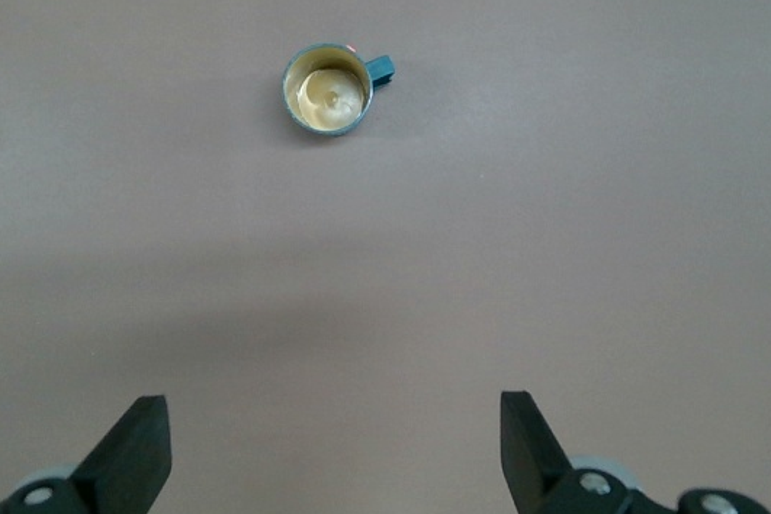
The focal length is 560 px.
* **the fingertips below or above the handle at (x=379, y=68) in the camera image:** below
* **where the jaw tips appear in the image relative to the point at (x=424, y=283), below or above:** below
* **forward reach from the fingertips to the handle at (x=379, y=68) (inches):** 16.0
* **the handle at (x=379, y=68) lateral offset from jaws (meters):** right: 0.022
